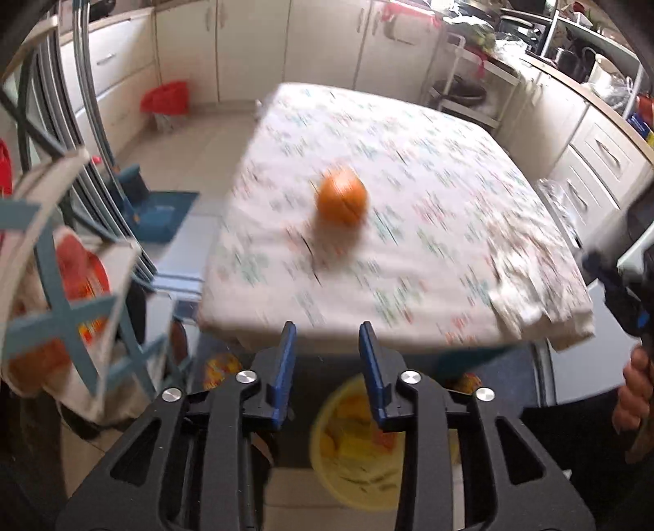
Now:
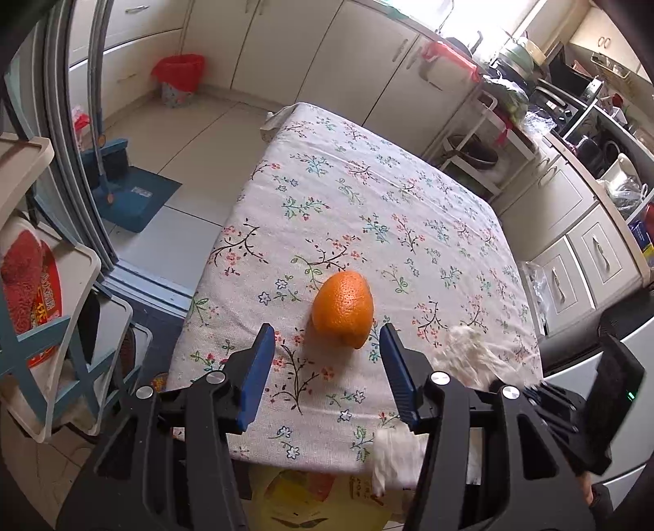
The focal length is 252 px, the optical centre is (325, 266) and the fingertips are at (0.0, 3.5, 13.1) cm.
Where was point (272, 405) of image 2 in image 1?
[292, 281]
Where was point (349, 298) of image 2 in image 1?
[341, 183]
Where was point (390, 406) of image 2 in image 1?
[406, 272]
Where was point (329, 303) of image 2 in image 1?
[327, 193]
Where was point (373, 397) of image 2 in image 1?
[388, 265]
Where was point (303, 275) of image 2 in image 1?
[306, 188]
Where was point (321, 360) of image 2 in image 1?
[332, 242]
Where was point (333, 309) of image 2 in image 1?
[330, 194]
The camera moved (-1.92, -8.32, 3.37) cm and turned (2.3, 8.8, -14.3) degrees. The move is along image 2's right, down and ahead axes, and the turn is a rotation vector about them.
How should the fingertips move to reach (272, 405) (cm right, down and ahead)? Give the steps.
In image 1: (292, 281)
Lens distortion: too large to triangulate
Depth by eye: about 14.4 cm
Right of the camera: about -3.5 cm
Down from the camera: about 9.1 cm
Offset = (right, down, depth) - fingertips = (-3.5, 9.1, 14.4) - (0.0, 3.5, 13.1) = (-3.5, 5.6, 1.3) cm
Would closing now pinch that exact spot? no
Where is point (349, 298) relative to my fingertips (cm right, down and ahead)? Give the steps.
In image 1: (341, 183)
Lens distortion: small
Without the rotation = (341, 183) rotated by (-2.3, -8.8, 14.3) degrees = (321, 196)
Parallax in y = 196 - 298 = -102 px
Pixels from centre = 196 - 266 = -70 px
Depth = (focal length * move down - pixels from centre * move ahead) / parallax = (252 * (-8.32) - (-70) * 3.37) / (-102) = (-2096.64 - (-235.9)) / (-102) = -1860.74 / (-102) = 18.2 cm
Right of the camera = (x - centre x) * depth / focal length = (349 - 325) * 18.2 / 252 = 1.7 cm
Down from the camera = (y - centre y) * depth / focal length = (298 - 266) * 18.2 / 252 = 2.3 cm
Offset = (right, down, depth) - fingertips = (1.7, 2.3, 18.2) - (0.0, 3.5, 13.1) = (1.7, -1.2, 5.1) cm
Would closing now pinch that exact spot? no
